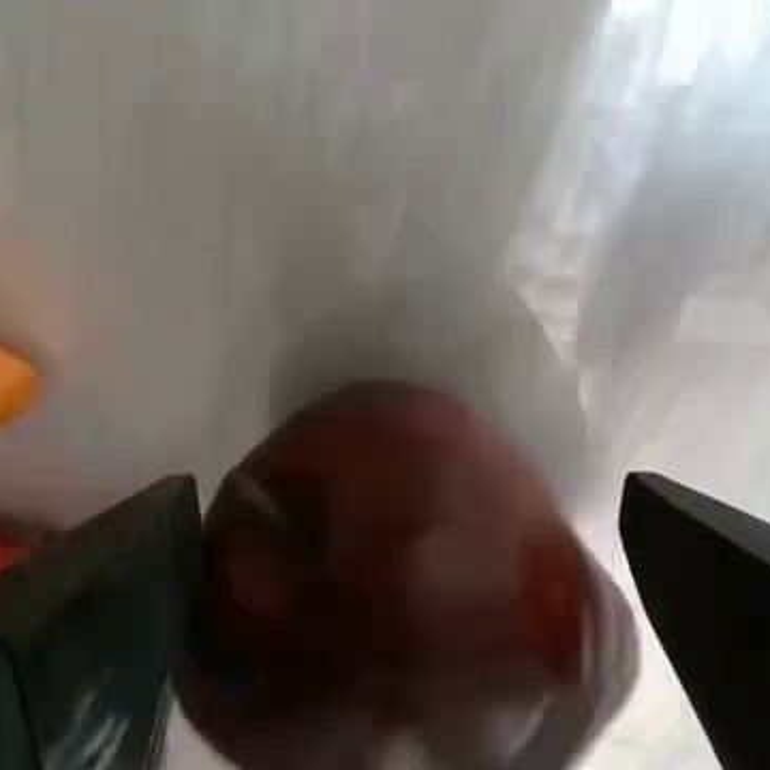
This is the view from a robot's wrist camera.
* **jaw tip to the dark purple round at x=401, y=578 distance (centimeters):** 1.7
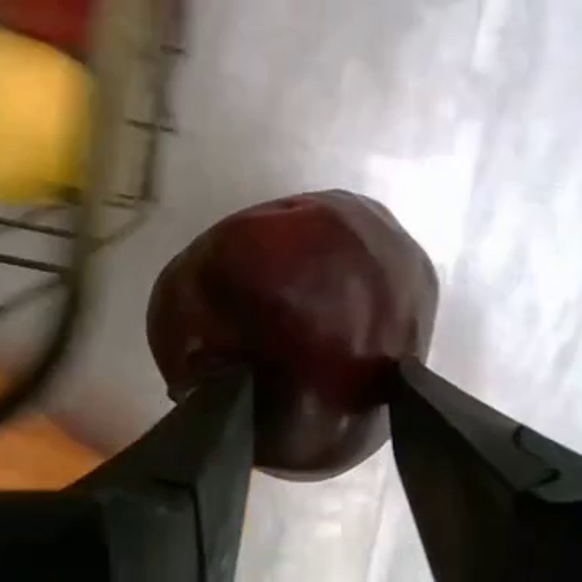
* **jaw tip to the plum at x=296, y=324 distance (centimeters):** 2.0
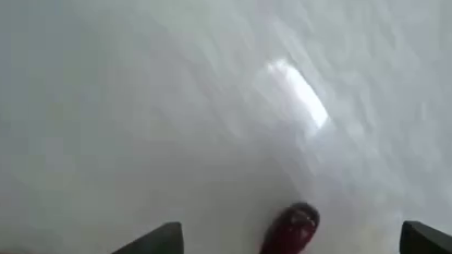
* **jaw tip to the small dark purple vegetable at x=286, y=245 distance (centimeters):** 8.8
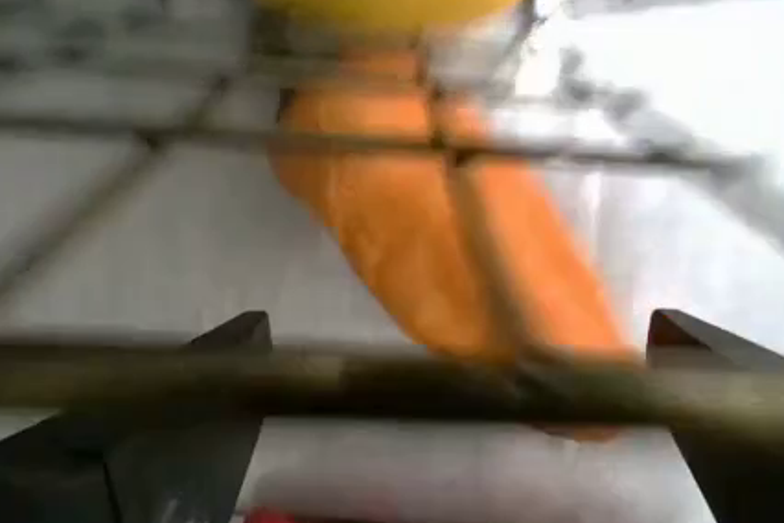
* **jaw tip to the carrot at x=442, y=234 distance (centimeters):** 2.7
